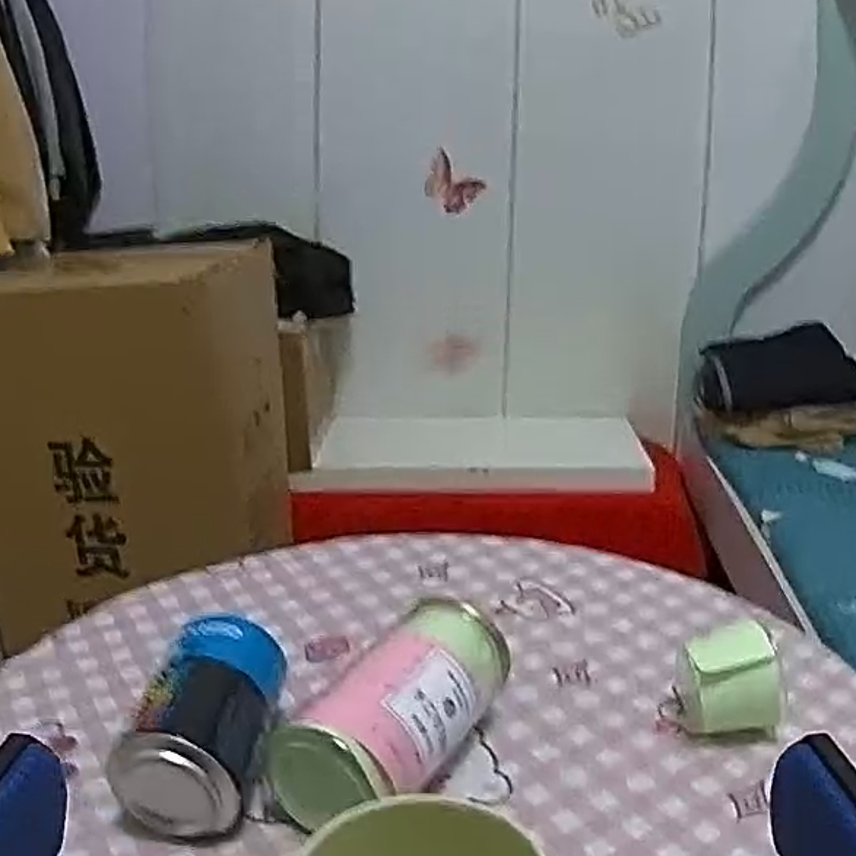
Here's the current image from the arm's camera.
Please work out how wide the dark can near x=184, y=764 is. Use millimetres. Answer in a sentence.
Side to side, the width of the dark can near x=184, y=764 is about 62 millimetres.

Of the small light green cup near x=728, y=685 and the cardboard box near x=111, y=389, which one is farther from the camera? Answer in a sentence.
In terms of distance to the camera, between the cardboard box near x=111, y=389 and the small light green cup near x=728, y=685 the larger belongs to the cardboard box.

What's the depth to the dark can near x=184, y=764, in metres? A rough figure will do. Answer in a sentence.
The range from the camera to the dark can near x=184, y=764 is 0.38 metres.

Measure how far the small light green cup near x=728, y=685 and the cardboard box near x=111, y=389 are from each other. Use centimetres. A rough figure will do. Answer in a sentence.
The vector from the small light green cup near x=728, y=685 to the cardboard box near x=111, y=389 has a length of 98 centimetres.

